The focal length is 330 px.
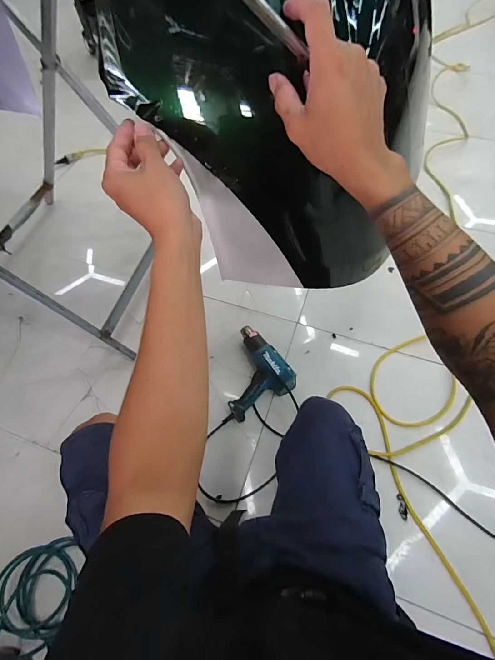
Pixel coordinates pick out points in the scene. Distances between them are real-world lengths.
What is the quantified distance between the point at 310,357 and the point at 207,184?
2.413ft

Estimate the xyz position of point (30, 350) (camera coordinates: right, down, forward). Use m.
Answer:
(-0.702, 0.065, 1.068)

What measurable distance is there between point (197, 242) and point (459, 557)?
3.066ft

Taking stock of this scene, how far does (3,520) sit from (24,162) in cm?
133.9

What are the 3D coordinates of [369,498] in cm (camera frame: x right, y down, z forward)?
(20.6, 28.5, 55.9)

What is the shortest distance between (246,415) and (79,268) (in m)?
0.764

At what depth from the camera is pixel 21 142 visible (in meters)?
1.364

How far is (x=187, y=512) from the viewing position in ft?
0.903

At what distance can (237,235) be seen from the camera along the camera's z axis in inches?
16.56

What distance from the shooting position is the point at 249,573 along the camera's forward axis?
0.452m

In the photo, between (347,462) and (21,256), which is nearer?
(347,462)

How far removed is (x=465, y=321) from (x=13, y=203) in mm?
1703

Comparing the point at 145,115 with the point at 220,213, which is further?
the point at 220,213

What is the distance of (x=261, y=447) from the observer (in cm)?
88.6

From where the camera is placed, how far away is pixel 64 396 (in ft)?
3.314

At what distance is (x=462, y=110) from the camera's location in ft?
5.520

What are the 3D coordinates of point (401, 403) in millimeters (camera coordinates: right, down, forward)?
(429, 204, 921)

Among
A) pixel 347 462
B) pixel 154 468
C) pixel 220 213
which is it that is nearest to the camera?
pixel 154 468

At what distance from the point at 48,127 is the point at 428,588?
5.411ft

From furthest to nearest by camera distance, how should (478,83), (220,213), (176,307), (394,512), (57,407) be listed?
(478,83) → (57,407) → (394,512) → (220,213) → (176,307)

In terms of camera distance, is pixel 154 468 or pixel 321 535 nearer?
pixel 154 468

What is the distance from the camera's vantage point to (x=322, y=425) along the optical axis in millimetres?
671

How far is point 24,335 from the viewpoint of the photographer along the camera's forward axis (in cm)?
108.9
